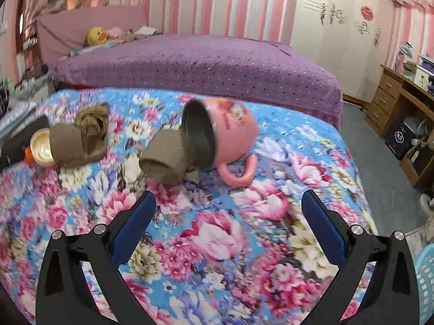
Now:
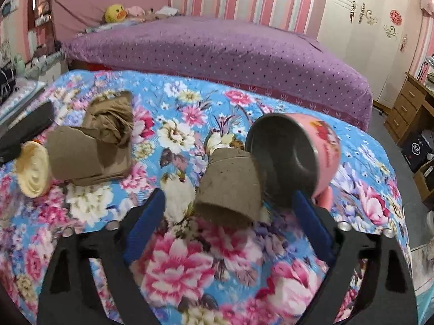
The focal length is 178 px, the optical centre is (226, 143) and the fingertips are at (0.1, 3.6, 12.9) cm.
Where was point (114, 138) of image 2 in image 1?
[95, 131]
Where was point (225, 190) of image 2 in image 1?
[157, 151]
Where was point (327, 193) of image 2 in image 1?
[249, 160]
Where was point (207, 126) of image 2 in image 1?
[160, 121]
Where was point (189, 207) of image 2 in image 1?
[141, 172]
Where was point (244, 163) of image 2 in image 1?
[173, 135]
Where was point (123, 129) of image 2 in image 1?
[102, 124]
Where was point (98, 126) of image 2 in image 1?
[85, 124]
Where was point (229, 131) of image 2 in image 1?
[176, 123]
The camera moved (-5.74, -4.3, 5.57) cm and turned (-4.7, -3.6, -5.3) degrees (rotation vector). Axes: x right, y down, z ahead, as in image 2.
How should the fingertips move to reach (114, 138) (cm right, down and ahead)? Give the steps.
Same point in image 1: (95, 131)
Lens distortion: too large to triangulate
Estimated depth ≈ 15.0 cm
Right of the camera ≈ -11.1 cm
Down from the camera ≈ -0.5 cm
Offset = (right, down, depth) - fingertips = (-11.1, -0.5, 15.0) - (0.1, 3.6, 12.9) = (-11.2, -4.1, 2.1) cm
Between the fingers? no
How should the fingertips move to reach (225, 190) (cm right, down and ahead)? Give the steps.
Same point in image 1: (157, 151)
Lens distortion: small
Corrected for the turn = (157, 151) rotated by (4.7, 3.6, 5.3) degrees = (170, 131)
Shift in y = 131 - 190 = -59 px
Pixels from centre = 131 - 143 = -12 px
Depth = (focal length · move down - pixels from centre · move ahead) / shift = (178 · (-4.3) - (-12) · 5.57) / (-59) = (-765.4 - (-66.84)) / (-59) = -698.56 / (-59) = 11.8 cm
Right of the camera ≈ -0.1 cm
Down from the camera ≈ 3.3 cm
Offset = (right, down, depth) - fingertips = (-0.1, 3.3, 11.8) - (0.1, 3.6, 12.9) = (-0.2, -0.3, -1.1) cm
Between the fingers? yes
